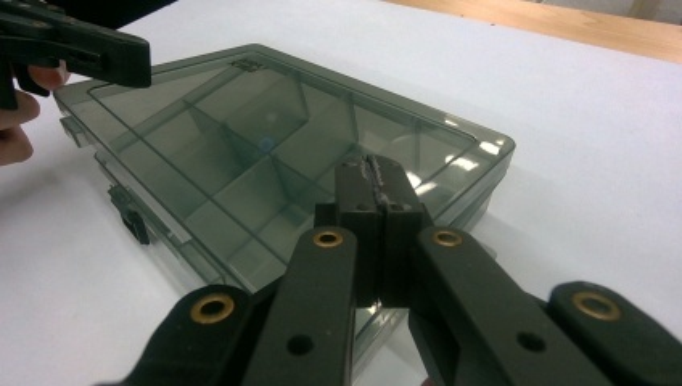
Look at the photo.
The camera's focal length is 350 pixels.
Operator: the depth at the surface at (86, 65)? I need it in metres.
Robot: Approximately 0.180 m
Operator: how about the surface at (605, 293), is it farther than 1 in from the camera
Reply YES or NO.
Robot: YES
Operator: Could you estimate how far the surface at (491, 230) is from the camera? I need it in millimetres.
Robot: Approximately 183 mm
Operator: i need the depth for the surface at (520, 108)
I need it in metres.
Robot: Approximately 0.238 m
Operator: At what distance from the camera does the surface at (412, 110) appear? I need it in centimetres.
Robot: Approximately 18.7 cm
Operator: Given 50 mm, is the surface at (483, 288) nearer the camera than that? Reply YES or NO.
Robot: NO
